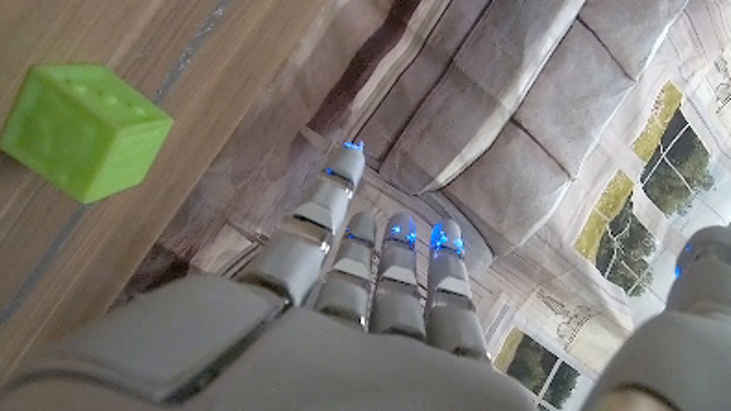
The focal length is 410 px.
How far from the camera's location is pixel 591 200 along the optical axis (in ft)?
2.063

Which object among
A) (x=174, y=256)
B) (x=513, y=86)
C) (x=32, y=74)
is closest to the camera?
(x=32, y=74)

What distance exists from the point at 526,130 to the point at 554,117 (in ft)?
0.188

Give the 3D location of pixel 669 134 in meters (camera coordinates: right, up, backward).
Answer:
(0.569, 0.126, -0.687)

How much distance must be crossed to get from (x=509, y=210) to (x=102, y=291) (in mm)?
578

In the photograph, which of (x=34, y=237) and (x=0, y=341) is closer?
(x=34, y=237)

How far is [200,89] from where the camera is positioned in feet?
1.574

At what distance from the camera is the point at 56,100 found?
0.280 m

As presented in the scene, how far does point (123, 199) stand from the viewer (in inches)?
19.23

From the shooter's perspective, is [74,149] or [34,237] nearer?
[74,149]

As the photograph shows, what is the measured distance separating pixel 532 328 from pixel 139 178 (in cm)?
64.7

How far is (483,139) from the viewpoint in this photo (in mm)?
607

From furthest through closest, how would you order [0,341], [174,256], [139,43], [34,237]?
[174,256], [0,341], [34,237], [139,43]

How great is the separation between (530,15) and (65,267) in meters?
0.651

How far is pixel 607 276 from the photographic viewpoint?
67.0 centimetres

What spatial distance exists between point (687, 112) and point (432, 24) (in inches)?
20.12

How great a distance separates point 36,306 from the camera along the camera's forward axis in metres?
0.472

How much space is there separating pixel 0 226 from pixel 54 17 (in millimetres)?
158

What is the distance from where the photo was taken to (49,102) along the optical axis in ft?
0.920

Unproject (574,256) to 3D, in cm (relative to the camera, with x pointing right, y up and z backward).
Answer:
(34.9, -7.8, -62.7)

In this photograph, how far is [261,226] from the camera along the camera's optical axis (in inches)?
27.12

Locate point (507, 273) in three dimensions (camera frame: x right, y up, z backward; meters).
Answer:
(0.258, -0.113, -0.699)

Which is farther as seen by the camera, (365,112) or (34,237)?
(365,112)
